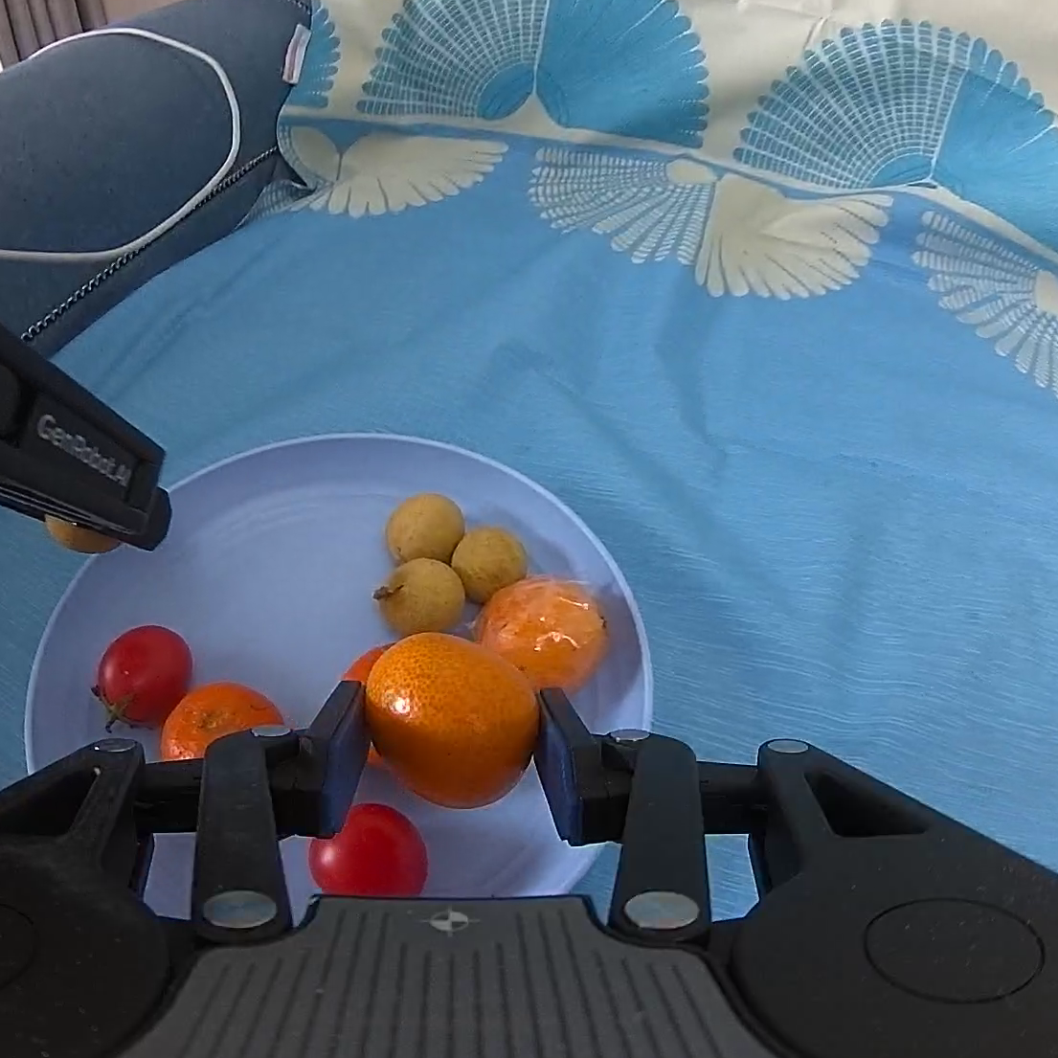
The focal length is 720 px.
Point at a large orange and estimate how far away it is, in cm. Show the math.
Position in the image: (451, 714)
Edges: (368, 680), (529, 760)
Span in pixels = sqrt((529 - 368)**2 + (760 - 680)**2) = 180 px
Actual span ~ 3.1 cm
Distance = focal length * actual span / span in pixels = 720 * 3.1 / 180 = 12.4 cm
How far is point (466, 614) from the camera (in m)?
0.228
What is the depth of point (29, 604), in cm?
24.8
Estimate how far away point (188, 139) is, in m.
0.382
